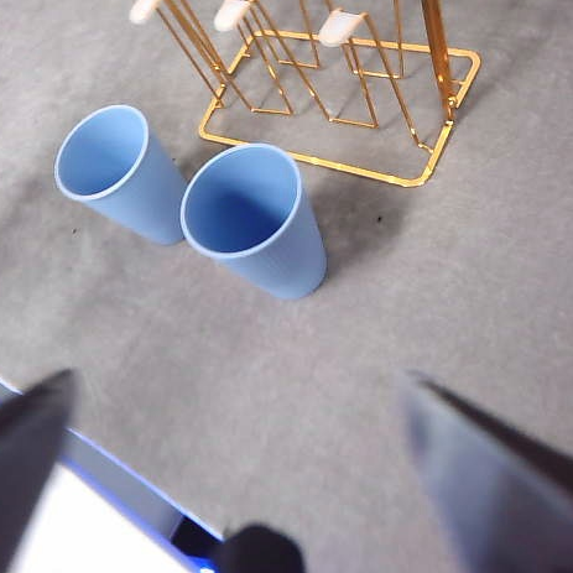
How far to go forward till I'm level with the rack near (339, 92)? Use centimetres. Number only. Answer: 40.2
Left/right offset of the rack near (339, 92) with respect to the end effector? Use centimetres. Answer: right: 8.0
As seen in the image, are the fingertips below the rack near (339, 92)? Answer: yes
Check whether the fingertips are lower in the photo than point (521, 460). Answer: no
